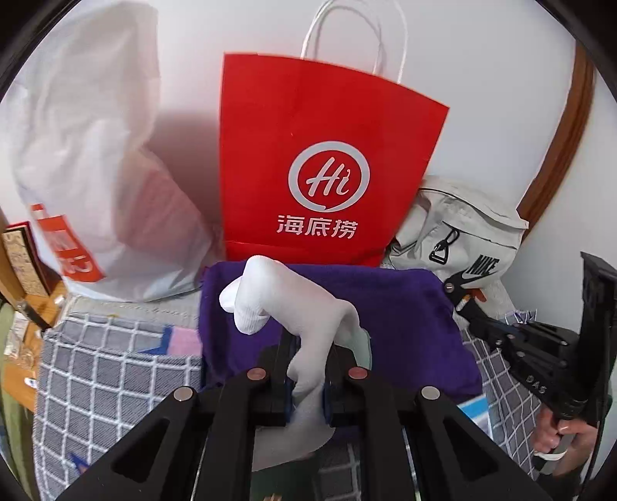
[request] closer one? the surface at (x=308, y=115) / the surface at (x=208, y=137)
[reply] surface at (x=308, y=115)
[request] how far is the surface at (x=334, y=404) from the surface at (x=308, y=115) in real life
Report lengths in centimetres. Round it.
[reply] 21
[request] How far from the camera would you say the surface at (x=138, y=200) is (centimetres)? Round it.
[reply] 16
